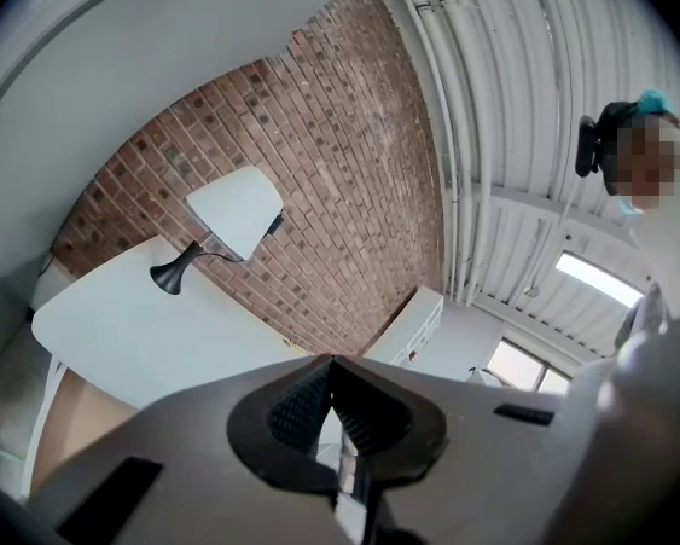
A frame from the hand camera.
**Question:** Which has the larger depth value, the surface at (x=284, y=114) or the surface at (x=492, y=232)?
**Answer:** the surface at (x=492, y=232)

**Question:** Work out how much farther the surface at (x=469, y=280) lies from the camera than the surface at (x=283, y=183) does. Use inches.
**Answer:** 61.0 inches

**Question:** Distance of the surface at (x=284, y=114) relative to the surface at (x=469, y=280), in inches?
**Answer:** 108.5 inches

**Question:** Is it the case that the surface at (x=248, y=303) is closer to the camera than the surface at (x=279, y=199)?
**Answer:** no

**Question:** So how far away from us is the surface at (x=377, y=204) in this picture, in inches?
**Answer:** 44.5 inches

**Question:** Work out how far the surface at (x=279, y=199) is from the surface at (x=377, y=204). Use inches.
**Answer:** 33.5 inches

